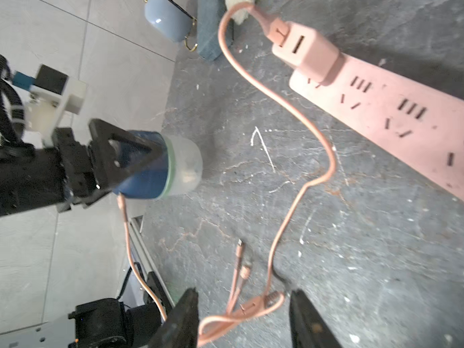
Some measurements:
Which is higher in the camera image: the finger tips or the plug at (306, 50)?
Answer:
the plug at (306, 50)
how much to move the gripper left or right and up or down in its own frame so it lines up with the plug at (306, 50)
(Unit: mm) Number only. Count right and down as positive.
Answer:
42, -87
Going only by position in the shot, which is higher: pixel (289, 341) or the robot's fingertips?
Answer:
the robot's fingertips
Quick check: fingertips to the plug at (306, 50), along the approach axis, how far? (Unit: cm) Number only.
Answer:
12.3
